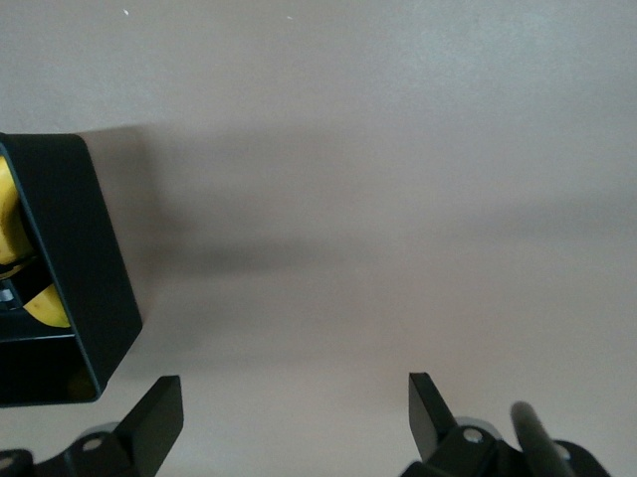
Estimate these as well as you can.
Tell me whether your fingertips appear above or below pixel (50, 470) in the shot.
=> above
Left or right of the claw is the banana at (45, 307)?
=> left
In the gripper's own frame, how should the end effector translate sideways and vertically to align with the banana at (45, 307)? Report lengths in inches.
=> 9.4 to the left, 0.9 down
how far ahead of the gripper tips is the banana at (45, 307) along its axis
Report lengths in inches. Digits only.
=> 7.2
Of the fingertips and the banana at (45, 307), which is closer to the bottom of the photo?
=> the fingertips
